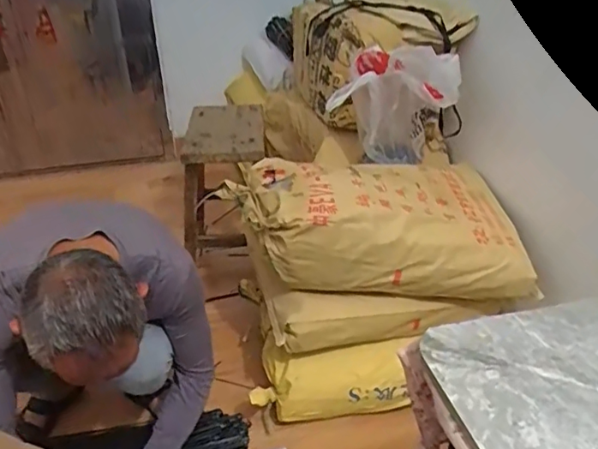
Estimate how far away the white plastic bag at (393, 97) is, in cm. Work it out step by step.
Opposite edges: (326, 103), (456, 102)
Real size ≈ 33.2 cm
Apparent size = √((456 − 326)² + (103 − 102)²) = 130 px
Focal length ≈ 540 px
Distance = focal length × real size ÷ apparent size = 540 × 33.2 ÷ 130 = 137.9 cm
